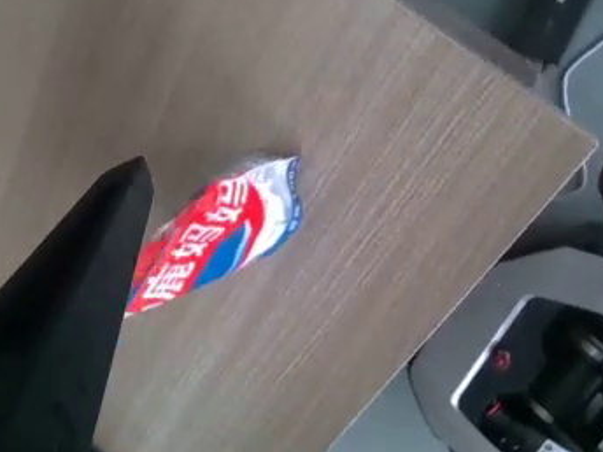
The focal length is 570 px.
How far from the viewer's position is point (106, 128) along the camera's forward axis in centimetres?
46.2

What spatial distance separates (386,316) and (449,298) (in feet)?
0.157

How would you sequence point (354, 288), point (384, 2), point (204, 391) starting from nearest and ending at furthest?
1. point (384, 2)
2. point (354, 288)
3. point (204, 391)

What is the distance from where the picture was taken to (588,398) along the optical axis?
35.96 inches

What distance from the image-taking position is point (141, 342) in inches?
20.22

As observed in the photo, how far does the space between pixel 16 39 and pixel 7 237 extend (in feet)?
0.596

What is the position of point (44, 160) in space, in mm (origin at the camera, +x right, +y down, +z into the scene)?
(-220, -57, 497)

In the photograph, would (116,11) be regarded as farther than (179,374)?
No

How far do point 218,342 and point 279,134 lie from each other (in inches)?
7.30

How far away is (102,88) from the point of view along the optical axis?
1.481 ft

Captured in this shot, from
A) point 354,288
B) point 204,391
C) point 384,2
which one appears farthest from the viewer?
point 204,391

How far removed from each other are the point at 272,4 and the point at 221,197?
5.59 inches

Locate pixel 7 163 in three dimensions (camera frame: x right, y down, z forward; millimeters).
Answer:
(-259, -56, 514)

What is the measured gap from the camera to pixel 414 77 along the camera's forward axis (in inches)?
14.24

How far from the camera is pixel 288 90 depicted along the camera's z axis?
394 millimetres

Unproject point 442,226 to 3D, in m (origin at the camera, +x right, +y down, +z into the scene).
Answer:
(0.095, 0.000, 0.381)

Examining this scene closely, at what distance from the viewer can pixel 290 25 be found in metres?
0.380

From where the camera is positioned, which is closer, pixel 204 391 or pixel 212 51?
pixel 212 51

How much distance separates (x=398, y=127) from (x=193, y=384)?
0.288 metres

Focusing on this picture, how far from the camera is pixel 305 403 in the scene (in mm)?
463

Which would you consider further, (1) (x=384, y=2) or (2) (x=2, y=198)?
(2) (x=2, y=198)

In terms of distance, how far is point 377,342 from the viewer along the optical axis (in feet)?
1.387

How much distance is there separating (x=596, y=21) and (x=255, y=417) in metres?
0.852
